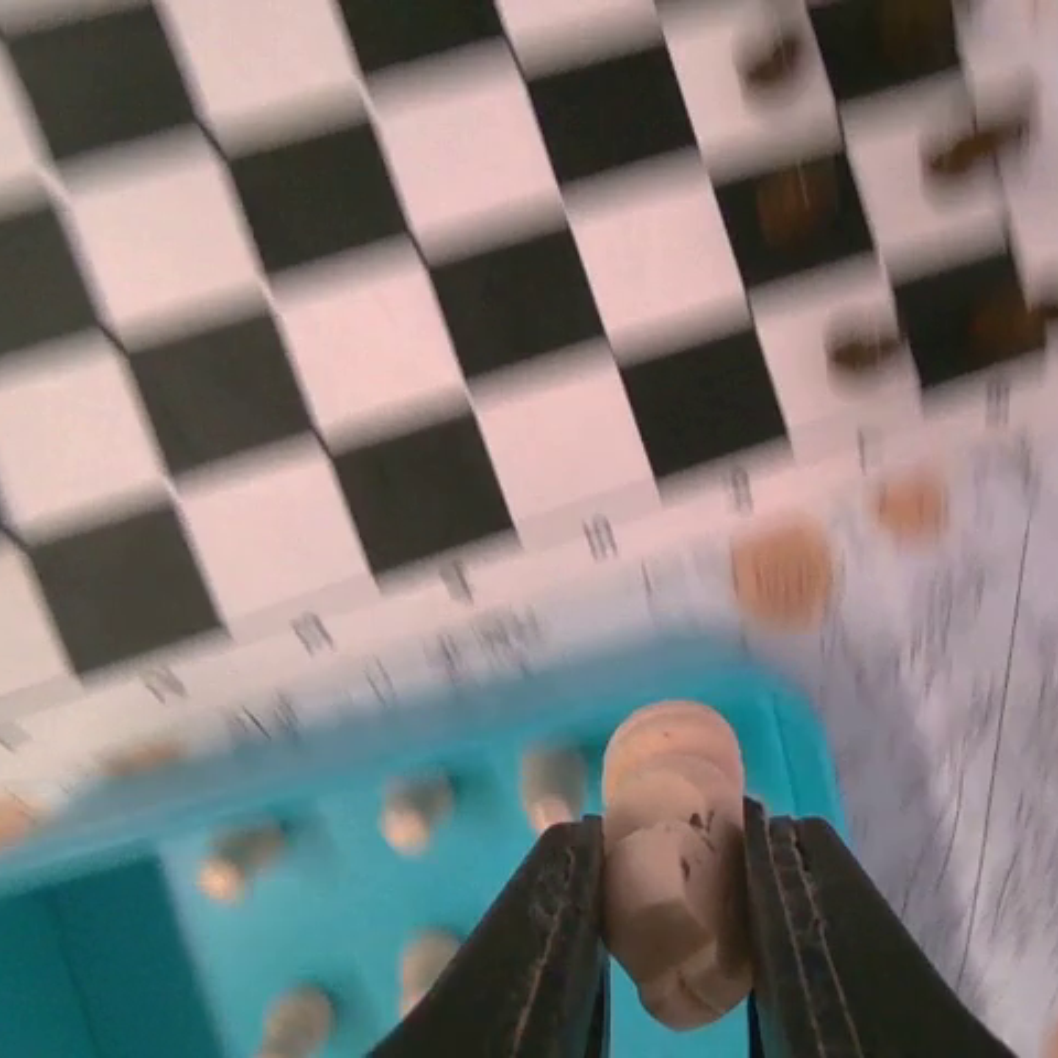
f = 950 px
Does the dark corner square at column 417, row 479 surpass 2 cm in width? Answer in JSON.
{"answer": true}
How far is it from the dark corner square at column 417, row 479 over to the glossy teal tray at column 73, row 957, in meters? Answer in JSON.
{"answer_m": 0.144}
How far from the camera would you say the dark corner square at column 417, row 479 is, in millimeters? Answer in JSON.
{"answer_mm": 233}
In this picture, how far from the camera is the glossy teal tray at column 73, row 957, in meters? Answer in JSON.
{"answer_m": 0.229}
